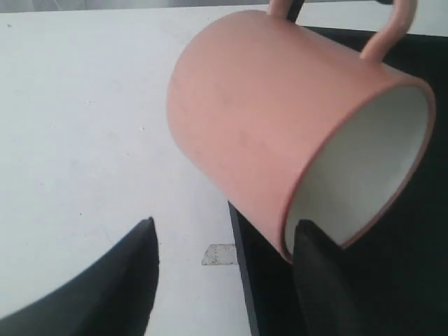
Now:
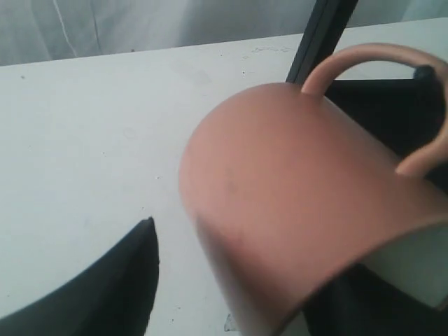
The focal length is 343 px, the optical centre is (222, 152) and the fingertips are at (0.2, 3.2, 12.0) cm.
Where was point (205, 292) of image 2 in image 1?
[189, 231]
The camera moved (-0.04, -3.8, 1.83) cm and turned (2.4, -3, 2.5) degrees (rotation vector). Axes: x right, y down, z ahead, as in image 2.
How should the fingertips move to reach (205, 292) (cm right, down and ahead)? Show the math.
In image 1: (189, 231)
Lens distortion: small
Corrected for the turn = (189, 231) rotated by (-2.4, 3, -2.5) degrees = (211, 247)
Shift in y = 247 − 292 = -45 px
Pixels from centre = 247 − 152 = 95 px
Depth = (focal length × move down − pixels from centre × move ahead) ÷ shift = (343 × (-3.8) − 95 × 1.83) ÷ (-45) = (-1303.4 − 173.85) ÷ (-45) = -1477.25 ÷ (-45) = 32.8 cm
Right of the camera = (x − centre x) × depth ÷ focal length = (205 − 222) × 32.8 ÷ 343 = -1.6 cm
Down from the camera = (y − centre y) × depth ÷ focal length = (292 − 152) × 32.8 ÷ 343 = 13.4 cm
From the fingertips = (right, down, depth) − fingertips = (-1.6, 13.4, 32.8) − (0.2, 3.2, 12.0) = (-1.8, 10.2, 20.8) cm
Would closing now pinch that exact spot? no
